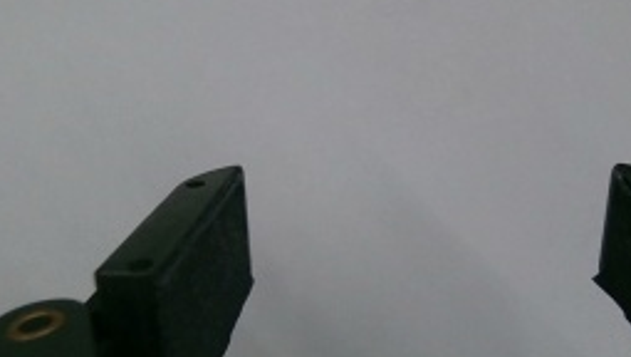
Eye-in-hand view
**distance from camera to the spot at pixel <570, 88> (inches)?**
10.0 inches

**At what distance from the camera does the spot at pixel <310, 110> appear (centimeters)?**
20.5 centimeters

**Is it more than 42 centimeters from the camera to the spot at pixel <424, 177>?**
nope

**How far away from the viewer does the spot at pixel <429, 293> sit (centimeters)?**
17.7 centimeters

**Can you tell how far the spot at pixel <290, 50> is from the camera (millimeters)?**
219 millimeters

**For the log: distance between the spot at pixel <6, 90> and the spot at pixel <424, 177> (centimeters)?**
14.2 centimeters

